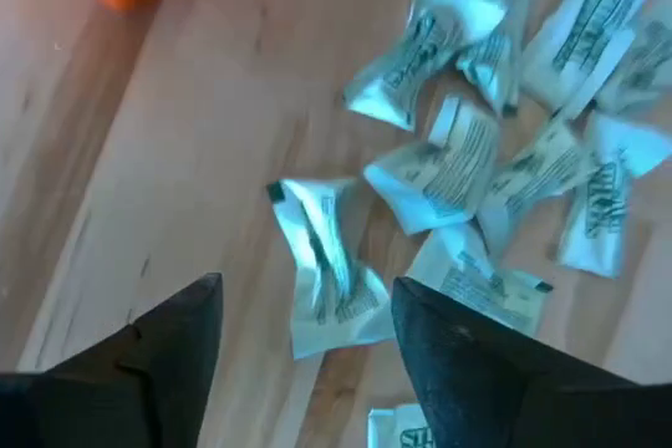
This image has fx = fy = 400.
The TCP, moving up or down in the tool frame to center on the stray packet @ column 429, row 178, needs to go 1 inch up.
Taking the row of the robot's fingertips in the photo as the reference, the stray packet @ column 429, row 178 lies above it.
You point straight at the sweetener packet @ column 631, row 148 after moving 5 inches right and 1 inch up.
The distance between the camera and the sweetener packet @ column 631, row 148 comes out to 6 inches.
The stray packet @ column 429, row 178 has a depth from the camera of 5 inches.
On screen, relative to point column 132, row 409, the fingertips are higher.
